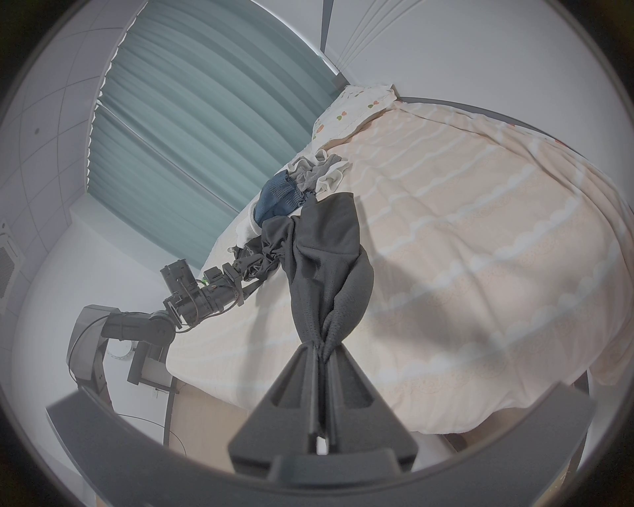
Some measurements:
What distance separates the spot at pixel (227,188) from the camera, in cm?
approximately 171.6 cm
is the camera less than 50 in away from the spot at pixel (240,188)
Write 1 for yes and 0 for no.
0
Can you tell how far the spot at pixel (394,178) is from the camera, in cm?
approximately 29.3 cm
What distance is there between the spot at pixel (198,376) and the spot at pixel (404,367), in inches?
approximately 26.0 in
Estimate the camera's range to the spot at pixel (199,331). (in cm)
approximately 63.3 cm
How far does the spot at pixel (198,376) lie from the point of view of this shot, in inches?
approximately 17.2 in
